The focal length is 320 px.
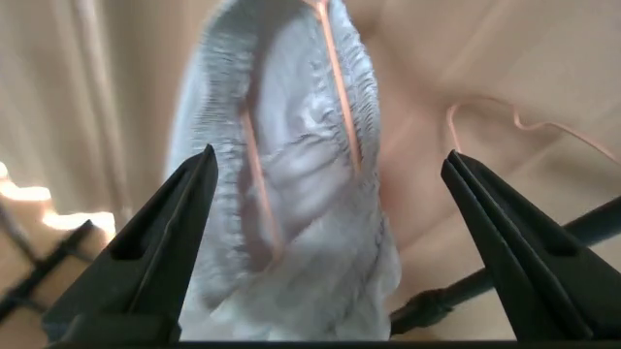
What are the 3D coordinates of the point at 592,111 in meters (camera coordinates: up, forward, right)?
(0.070, 0.321, 0.296)

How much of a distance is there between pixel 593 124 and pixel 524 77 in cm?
9.2

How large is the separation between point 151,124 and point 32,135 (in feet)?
1.272

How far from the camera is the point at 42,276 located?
3.004 feet

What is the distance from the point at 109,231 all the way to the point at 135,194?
0.368 metres

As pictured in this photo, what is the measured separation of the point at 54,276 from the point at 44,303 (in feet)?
0.255

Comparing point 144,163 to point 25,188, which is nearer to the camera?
point 144,163

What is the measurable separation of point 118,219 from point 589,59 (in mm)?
1031

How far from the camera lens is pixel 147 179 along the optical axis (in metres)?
0.742

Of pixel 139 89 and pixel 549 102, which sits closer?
pixel 549 102

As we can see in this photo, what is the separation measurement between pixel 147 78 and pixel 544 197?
0.634 metres

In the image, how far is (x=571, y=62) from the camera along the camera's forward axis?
30.1 centimetres

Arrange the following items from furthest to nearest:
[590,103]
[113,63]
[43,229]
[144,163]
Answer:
[43,229] > [144,163] > [113,63] > [590,103]

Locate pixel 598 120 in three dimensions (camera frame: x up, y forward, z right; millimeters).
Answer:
(60, 326, 306)

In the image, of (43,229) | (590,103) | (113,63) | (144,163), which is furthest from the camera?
(43,229)

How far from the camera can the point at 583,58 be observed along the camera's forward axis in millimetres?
296

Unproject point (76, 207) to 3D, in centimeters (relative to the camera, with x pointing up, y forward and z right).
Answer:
(-10.0, 101.7, -76.5)

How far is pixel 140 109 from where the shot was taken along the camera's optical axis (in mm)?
568

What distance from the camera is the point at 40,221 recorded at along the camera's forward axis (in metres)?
0.992

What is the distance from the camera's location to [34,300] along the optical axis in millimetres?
880

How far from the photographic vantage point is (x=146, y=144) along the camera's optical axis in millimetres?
649

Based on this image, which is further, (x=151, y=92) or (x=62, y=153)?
(x=62, y=153)

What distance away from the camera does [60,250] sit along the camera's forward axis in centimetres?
96.6
